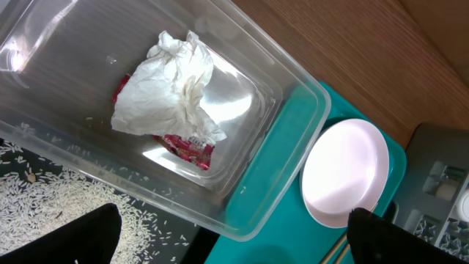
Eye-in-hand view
The red sauce packet at (194, 151) closer than 17 inches to the fingertips? Answer in JSON.
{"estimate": true}

What's the distance between the gripper's fingertips and the small plate at (346, 169) in inches? Answer in JSON.
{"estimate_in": 14.5}

